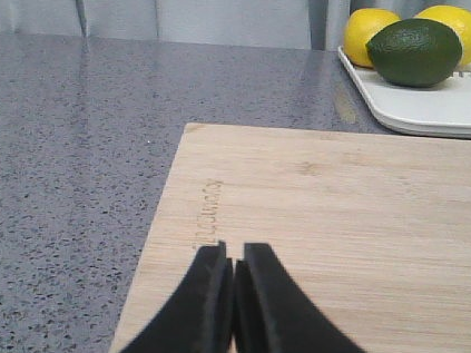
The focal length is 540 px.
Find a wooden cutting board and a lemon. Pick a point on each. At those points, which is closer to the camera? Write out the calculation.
Wooden cutting board: pixel (441, 249), depth ≈ 24.8 cm
Lemon: pixel (364, 22), depth ≈ 56.6 cm
Comparison: 24.8 < 56.6
Answer: wooden cutting board
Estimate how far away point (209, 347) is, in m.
0.077
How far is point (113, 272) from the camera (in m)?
0.247
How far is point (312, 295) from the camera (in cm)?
21.4
